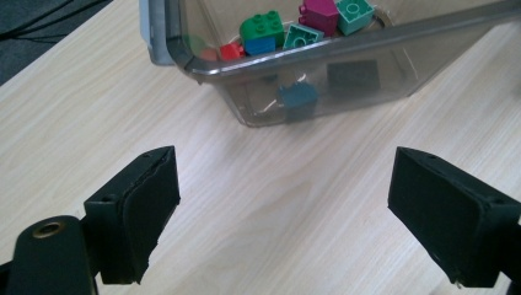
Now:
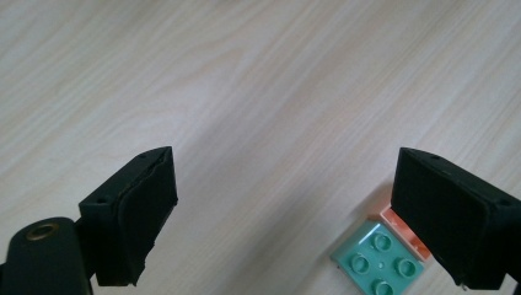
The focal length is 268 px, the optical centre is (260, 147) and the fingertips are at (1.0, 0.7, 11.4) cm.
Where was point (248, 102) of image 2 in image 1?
[318, 227]
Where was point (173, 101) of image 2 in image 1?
[261, 224]
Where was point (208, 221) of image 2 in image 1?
out of view
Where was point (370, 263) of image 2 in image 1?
out of view
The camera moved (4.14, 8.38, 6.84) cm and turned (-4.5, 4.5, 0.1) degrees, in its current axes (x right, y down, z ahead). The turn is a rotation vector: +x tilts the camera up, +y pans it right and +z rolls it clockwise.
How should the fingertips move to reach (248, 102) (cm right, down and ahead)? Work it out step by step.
Match in image 1: (318, 227)
Lens distortion: small
Without the rotation = (318, 227) rotated by (4.5, -4.5, -0.1) degrees = (295, 204)
Shift in y = 204 - 102 = 102 px
Pixels from centre = 204 - 147 = 57 px
Depth = (focal length * move down - pixels from centre * move ahead) / shift = (268 * 8.38 - 57 * 6.84) / 102 = (2245.84 - 389.88) / 102 = 1855.96 / 102 = 18.2 cm
Right of the camera = (x - centre x) * depth / focal length = (248 - 260) * 18.2 / 268 = -0.8 cm
Down from the camera = (y - centre y) * depth / focal length = (102 - 147) * 18.2 / 268 = -3.1 cm
Offset = (right, down, depth) - fingertips = (-0.8, -3.1, 18.2) - (1.0, 0.7, 11.4) = (-1.8, -3.8, 6.8) cm
Between the fingers? no
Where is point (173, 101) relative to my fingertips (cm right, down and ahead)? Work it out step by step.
Match in image 1: (261, 224)
Lens distortion: small
Without the rotation = (261, 224) rotated by (4.5, -4.5, -0.1) degrees = (240, 202)
Shift in y = 202 - 101 = 101 px
Pixels from centre = 202 - 147 = 55 px
Depth = (focal length * move down - pixels from centre * move ahead) / shift = (268 * 8.38 - 55 * 6.84) / 101 = (2245.84 - 376.2) / 101 = 1869.64 / 101 = 18.5 cm
Right of the camera = (x - centre x) * depth / focal length = (173 - 260) * 18.5 / 268 = -6.0 cm
Down from the camera = (y - centre y) * depth / focal length = (101 - 147) * 18.5 / 268 = -3.2 cm
Offset = (right, down, depth) - fingertips = (-6.0, -3.2, 18.5) - (1.0, 0.7, 11.4) = (-7.0, -3.9, 7.1) cm
Between the fingers? no
